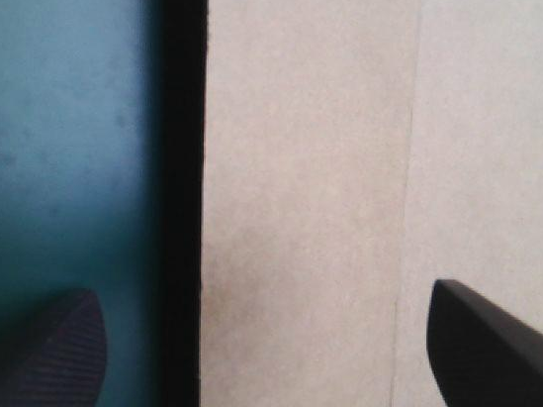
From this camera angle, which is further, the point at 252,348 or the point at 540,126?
the point at 540,126

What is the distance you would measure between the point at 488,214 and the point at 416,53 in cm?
9.3

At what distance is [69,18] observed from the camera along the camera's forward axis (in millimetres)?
112

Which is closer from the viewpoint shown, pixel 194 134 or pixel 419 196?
pixel 194 134

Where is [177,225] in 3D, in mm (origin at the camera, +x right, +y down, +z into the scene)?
(-27, 6, 139)

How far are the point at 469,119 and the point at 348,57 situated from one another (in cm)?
7.9

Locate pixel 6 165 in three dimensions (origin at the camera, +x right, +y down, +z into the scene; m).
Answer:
(-0.060, -0.009, 0.110)

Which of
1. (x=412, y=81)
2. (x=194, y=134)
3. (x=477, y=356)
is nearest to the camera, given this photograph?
(x=477, y=356)

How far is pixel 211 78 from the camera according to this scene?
13.4 centimetres

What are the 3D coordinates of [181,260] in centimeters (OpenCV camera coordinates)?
(-2.6, 1.7, 14.2)

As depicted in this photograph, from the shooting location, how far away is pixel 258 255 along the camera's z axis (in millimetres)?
153

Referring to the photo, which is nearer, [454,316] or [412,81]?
[454,316]

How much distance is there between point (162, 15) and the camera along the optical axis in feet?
0.413

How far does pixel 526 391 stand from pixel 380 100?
0.118 metres

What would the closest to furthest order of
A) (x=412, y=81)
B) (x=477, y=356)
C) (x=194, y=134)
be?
(x=477, y=356), (x=194, y=134), (x=412, y=81)

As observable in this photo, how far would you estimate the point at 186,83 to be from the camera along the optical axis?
5.23 inches

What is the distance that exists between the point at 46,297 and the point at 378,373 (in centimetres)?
13.6

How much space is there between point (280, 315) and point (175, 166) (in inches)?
2.44

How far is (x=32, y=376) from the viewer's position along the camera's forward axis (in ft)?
0.284

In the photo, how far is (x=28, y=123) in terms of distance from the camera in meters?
0.111

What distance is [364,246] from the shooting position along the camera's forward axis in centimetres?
18.5

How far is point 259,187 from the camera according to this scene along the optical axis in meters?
0.149
